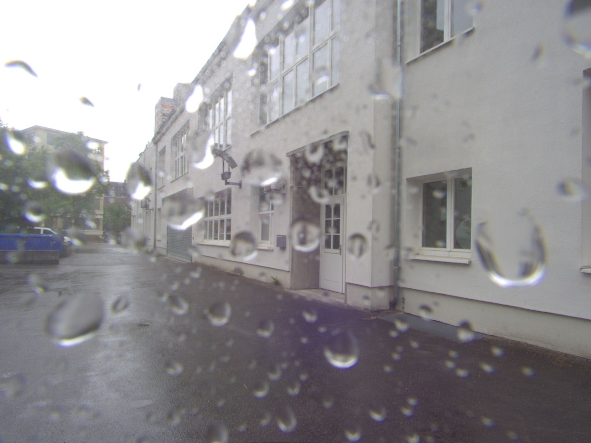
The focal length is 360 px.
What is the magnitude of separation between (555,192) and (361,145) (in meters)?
3.37

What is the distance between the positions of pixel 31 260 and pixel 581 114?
17624mm

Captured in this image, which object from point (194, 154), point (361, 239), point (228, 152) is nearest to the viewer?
point (361, 239)

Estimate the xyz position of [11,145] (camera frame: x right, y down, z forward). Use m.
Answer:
(-17.53, -4.53, 21.51)

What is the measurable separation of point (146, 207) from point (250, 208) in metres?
21.7

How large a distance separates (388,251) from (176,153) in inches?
772

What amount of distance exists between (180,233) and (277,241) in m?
12.4

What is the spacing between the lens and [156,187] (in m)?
27.9

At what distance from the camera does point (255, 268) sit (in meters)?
11.7

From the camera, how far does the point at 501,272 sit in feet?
18.1

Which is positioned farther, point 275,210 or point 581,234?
point 275,210

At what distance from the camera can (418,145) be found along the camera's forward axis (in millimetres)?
6893

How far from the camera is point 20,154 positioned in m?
21.2

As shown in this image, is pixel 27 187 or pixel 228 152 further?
pixel 27 187

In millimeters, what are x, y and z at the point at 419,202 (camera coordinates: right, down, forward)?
(2412, -353, 7252)

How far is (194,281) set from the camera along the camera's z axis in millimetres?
11242

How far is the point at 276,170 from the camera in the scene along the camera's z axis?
1052cm

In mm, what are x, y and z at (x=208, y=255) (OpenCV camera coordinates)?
(-3859, 1450, 15956)

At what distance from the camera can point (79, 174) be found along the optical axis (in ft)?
155

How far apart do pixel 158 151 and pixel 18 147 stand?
9.40 meters

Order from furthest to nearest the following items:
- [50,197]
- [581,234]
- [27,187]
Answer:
[50,197] → [27,187] → [581,234]

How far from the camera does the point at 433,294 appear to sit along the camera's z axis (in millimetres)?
6519

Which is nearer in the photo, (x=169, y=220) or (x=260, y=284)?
(x=260, y=284)
